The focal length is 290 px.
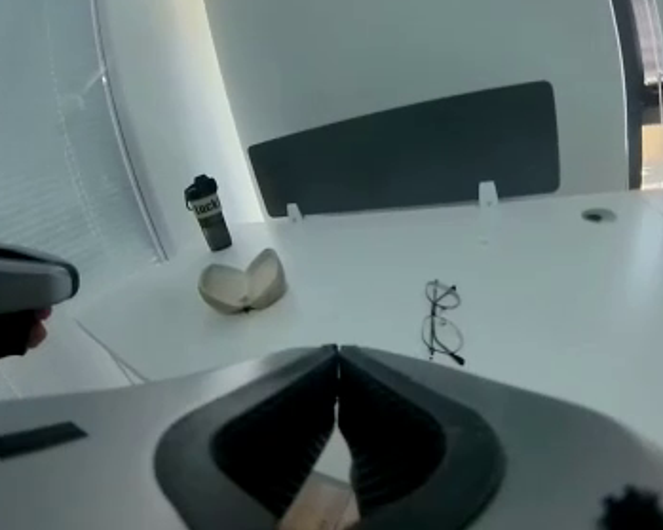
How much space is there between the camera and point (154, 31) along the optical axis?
677 millimetres

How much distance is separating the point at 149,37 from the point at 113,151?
0.42 metres

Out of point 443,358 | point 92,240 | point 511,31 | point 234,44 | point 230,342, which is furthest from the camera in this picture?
point 234,44

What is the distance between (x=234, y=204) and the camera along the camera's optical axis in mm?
1047

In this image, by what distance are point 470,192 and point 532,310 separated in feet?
1.18

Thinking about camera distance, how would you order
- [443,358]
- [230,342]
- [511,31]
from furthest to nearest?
[511,31] > [230,342] > [443,358]

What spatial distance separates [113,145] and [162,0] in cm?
57.1

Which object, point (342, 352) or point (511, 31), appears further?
point (511, 31)

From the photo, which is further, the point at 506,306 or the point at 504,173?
the point at 504,173

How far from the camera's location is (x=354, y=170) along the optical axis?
676 mm

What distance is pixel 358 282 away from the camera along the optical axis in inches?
18.58

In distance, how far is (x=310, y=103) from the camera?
2.686ft

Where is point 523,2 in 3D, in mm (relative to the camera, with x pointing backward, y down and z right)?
(-439, -631, 489)

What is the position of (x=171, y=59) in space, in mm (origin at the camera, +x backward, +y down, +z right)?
(-751, -675, -565)

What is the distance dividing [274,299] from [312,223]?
35.2 centimetres

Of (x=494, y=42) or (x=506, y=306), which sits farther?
(x=494, y=42)

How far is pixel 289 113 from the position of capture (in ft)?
2.84

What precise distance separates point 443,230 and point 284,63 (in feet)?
2.43

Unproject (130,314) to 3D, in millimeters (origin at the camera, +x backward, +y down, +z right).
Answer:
(-566, 123, -435)

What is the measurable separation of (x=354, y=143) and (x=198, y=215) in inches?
18.01

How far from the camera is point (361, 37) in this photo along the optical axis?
2.137ft

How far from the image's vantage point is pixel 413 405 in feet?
0.24

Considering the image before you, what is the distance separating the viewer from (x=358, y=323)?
388 mm
